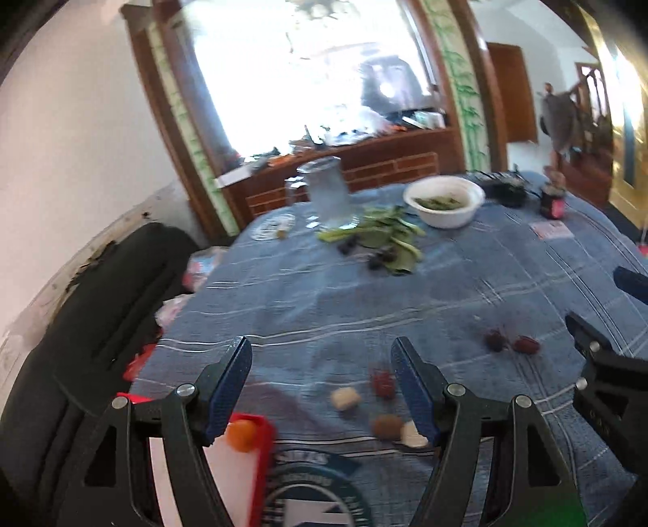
**Question:** which one closer to camera, the spot at (440, 287) or the red tray at (265, 454)? Use a full sentence.
**Answer:** For the spot at (440, 287) versus the red tray at (265, 454), closer to the camera is the red tray at (265, 454).

**Question:** I need to know: is the small fruits at (386, 427) nearer the camera than the spot at (297, 83) is?
**Answer:** Yes.

**Question:** Find the orange. Give the pixel, then the depth in metres.
**Answer:** (242, 435), 0.186 m

**Question:** Nearer to camera: the spot at (171, 146), or the spot at (396, 437)? Use a full sentence.
**Answer:** Between the spot at (171, 146) and the spot at (396, 437), the one closer to the camera is the spot at (396, 437).

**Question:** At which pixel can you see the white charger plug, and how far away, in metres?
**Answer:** I can't spot any white charger plug.

**Question:** Depth-wise, the spot at (337, 71) or the spot at (363, 461): which comes first? Use a full sentence.
**Answer:** Looking at the spot at (337, 71) and the spot at (363, 461), what sits nearer the lens is the spot at (363, 461).

**Question:** Let me know the depth of the blue tablecloth at (365, 292). Use a full sentence.
**Answer:** Looking through the camera, the blue tablecloth at (365, 292) is about 0.339 m away.

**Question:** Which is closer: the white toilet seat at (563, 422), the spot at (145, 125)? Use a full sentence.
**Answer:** I don't see any white toilet seat in this image.

